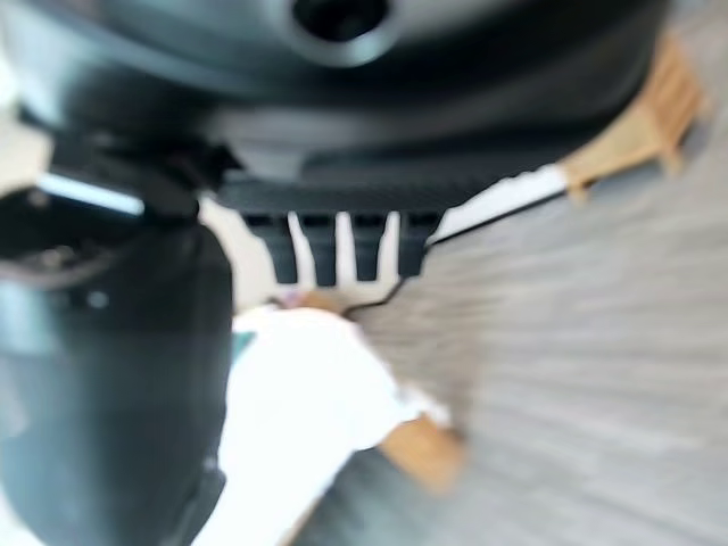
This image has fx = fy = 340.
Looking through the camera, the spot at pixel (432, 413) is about 35.8 inches away.
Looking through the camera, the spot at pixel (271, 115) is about 2.0 inches away.
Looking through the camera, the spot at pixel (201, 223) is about 2.7 inches away.
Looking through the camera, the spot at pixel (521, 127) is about 2.1 inches away.
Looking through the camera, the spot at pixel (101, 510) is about 2.4 inches away.
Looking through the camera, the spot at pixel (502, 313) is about 51.6 inches away.
